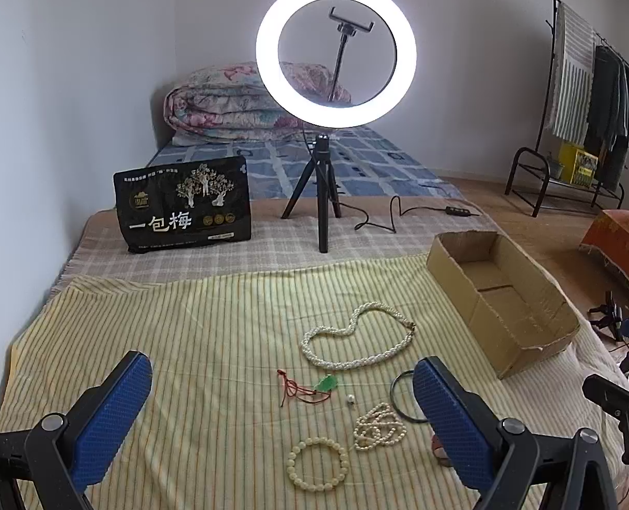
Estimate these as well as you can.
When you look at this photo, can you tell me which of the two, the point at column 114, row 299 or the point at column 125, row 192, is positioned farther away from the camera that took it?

The point at column 125, row 192.

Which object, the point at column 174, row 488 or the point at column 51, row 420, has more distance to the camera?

The point at column 174, row 488.

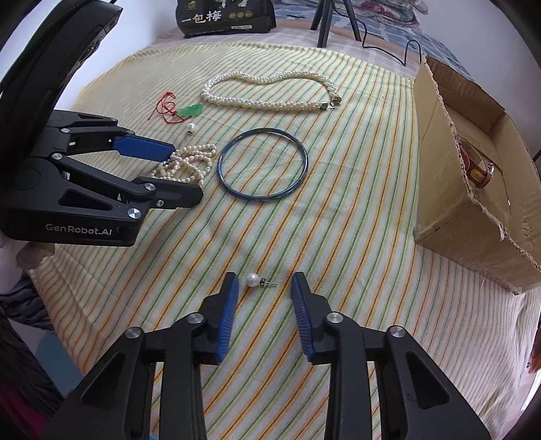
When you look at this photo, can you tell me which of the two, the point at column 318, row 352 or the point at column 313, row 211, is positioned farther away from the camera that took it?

The point at column 313, row 211.

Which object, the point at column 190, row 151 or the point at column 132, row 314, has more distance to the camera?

The point at column 190, row 151.

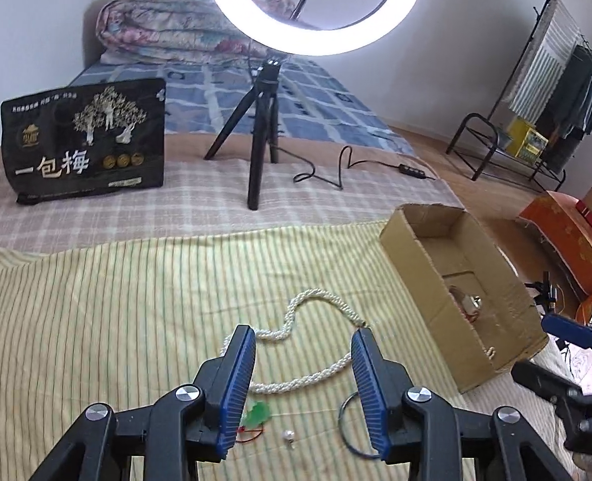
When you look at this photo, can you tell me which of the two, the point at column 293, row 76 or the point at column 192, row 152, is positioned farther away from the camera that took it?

The point at column 293, row 76.

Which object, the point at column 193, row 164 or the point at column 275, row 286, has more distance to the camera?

The point at column 193, row 164.

